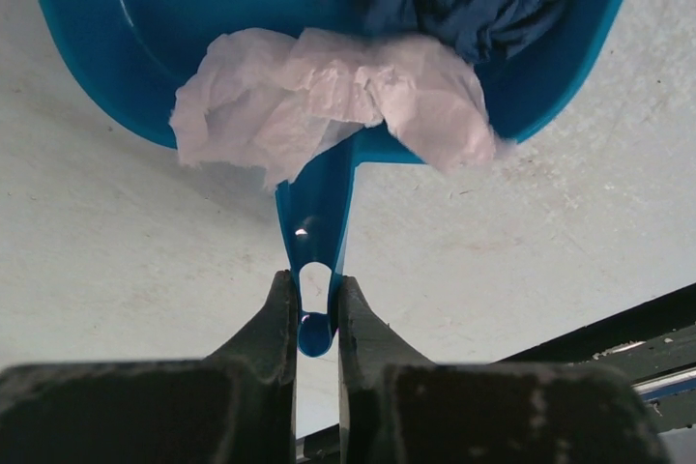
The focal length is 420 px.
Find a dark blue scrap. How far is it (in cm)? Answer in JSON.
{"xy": [470, 24], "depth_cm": 9.4}
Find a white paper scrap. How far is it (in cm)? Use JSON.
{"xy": [333, 97], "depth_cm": 8.8}
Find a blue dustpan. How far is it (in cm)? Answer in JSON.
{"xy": [111, 58], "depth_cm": 9.9}
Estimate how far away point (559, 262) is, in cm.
17.0
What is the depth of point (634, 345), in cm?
20.9
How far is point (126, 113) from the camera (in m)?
0.097
